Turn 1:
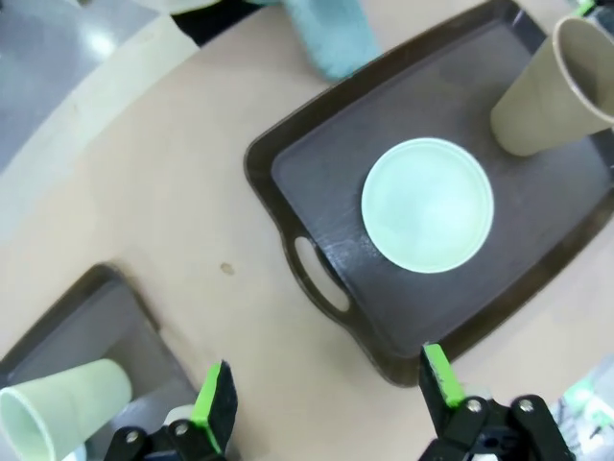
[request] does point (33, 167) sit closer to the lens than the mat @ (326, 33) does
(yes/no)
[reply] No.
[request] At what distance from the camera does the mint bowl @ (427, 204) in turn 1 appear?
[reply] 33.4cm.
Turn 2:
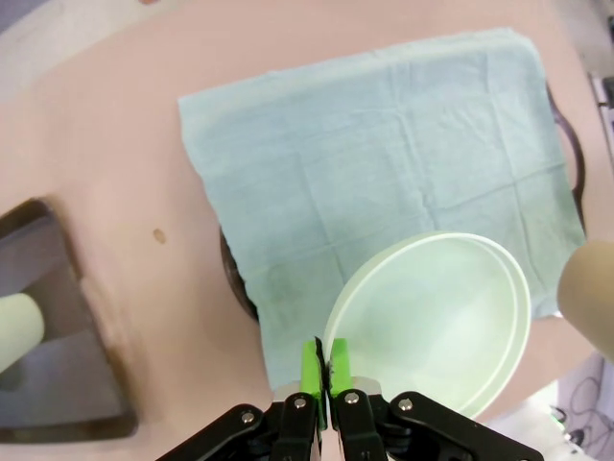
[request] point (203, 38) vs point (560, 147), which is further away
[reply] Point (560, 147).
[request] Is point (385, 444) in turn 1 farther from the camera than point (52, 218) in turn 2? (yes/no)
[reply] Yes.
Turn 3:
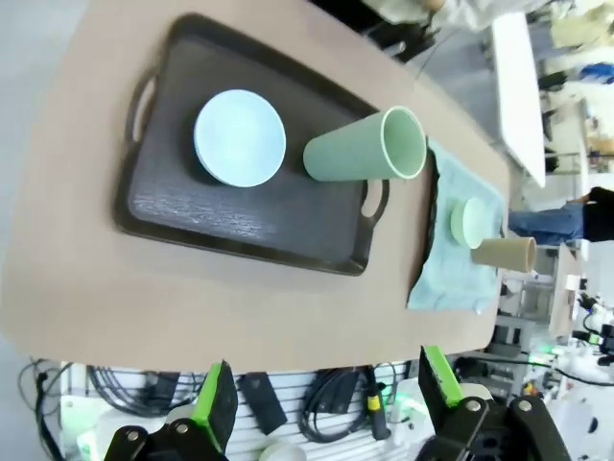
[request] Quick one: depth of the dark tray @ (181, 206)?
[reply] 40.3cm.
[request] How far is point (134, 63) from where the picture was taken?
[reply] 34.0cm.
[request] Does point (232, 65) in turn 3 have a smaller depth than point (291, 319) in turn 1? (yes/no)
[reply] No.
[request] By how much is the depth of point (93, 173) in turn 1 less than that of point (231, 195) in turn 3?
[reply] 11.2cm.
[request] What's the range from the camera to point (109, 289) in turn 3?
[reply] 35.2cm.
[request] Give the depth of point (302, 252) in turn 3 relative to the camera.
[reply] 53.2cm.
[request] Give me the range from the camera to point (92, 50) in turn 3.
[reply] 30.2cm.
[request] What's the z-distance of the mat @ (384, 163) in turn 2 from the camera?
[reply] 33.2cm.
